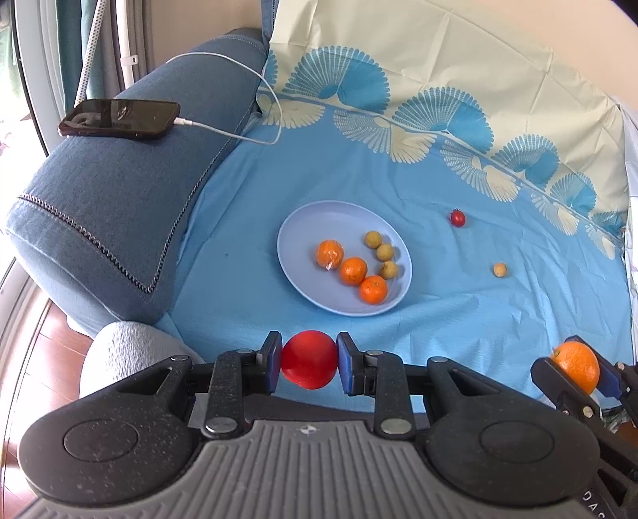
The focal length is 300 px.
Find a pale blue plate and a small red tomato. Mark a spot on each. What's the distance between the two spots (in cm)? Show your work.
Pale blue plate: at (344, 222), depth ≈ 46.1 cm
Small red tomato: at (309, 357), depth ≈ 12.9 cm
Difference in the image plane ≈ 12.2 cm
Depth difference = 46.1 - 12.9 = 33.2 cm
Straight-line distance = √(difference in the image plane² + depth difference²) = √(12.2² + 33.2²) = 35.4 cm
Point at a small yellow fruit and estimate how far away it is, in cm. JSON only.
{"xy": [373, 240], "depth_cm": 43.7}
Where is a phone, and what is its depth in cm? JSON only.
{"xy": [138, 119], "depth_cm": 27.8}
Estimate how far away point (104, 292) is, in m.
0.23
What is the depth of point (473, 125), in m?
0.62
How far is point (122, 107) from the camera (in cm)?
28.1
